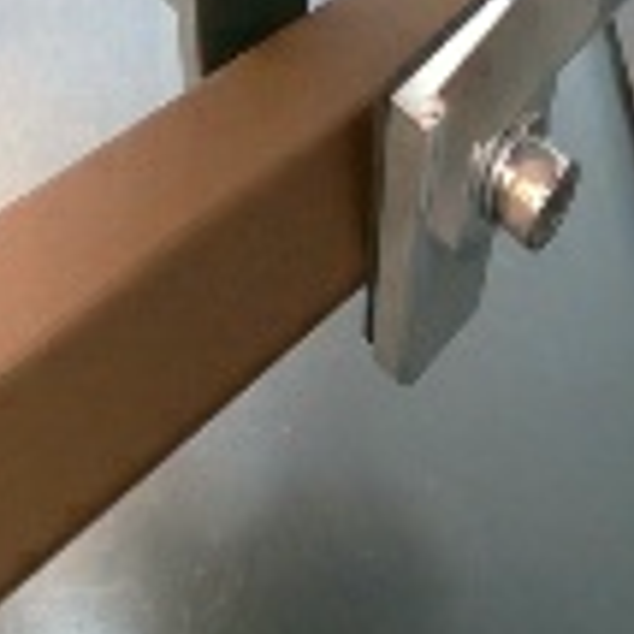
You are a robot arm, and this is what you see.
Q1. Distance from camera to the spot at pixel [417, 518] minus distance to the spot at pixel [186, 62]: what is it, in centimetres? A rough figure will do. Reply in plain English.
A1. About 5 cm.

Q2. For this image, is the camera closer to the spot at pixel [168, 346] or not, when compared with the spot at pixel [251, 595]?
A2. Yes

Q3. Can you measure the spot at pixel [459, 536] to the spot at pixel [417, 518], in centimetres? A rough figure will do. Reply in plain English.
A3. Approximately 1 cm.

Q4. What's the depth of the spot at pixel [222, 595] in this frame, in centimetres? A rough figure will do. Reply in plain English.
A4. It's roughly 18 cm from the lens.

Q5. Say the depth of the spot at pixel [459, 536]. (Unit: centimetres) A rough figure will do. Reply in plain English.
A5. Close to 19 cm.

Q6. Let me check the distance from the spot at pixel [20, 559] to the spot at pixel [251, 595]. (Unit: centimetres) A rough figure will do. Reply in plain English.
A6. Approximately 8 cm.

